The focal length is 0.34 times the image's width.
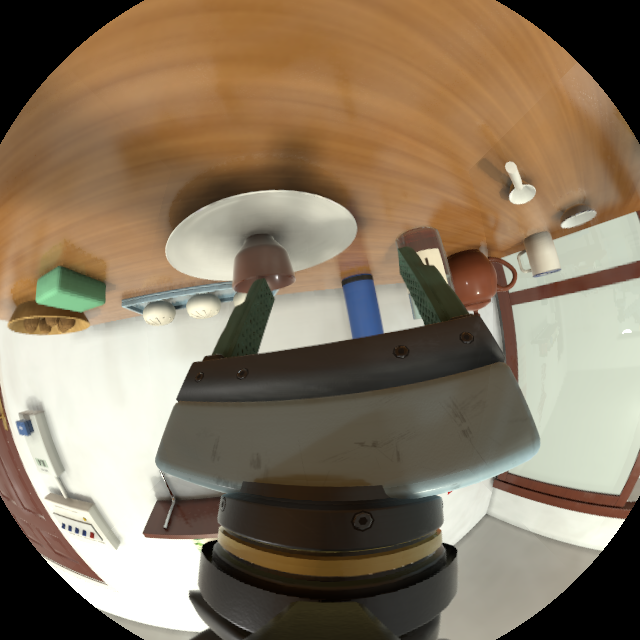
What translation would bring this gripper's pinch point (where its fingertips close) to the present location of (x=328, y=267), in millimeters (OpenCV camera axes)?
(7, -64, 244)

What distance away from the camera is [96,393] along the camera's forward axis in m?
0.357

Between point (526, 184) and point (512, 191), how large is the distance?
19 millimetres

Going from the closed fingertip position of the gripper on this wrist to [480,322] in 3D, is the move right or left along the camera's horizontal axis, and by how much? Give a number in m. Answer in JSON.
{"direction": "right", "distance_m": 0.042}

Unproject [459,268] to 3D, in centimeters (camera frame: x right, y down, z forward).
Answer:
(28.7, -10.6, 38.2)

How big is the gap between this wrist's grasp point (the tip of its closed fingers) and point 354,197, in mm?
88

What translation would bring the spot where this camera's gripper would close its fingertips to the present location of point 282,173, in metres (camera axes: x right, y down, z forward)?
(-0.035, -0.072, -0.018)

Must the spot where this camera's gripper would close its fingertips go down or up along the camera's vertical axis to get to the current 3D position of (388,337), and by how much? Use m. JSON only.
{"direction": "down", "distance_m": 0.037}

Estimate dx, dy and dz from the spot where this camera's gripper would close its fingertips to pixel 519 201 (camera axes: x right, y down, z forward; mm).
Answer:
(227, -108, 6)

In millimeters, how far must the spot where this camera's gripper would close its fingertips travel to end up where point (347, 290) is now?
347

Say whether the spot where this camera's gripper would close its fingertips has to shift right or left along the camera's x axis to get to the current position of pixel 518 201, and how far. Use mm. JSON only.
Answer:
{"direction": "right", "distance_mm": 225}

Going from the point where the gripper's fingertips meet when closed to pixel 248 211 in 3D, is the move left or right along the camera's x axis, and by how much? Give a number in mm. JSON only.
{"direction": "left", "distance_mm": 67}

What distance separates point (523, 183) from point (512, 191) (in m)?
0.017

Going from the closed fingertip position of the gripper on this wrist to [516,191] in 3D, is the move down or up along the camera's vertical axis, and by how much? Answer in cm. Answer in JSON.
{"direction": "up", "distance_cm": 11.5}

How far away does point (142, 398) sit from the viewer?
0.415 m

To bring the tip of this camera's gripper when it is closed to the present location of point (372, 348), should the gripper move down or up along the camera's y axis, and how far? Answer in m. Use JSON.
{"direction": "down", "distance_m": 0.040}

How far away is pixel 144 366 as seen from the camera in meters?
0.430

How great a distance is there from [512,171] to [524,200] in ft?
0.408

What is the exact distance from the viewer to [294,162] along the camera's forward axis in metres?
0.122

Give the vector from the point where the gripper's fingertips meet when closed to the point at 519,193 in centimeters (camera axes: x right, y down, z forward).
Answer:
(22.3, -11.5, -0.1)
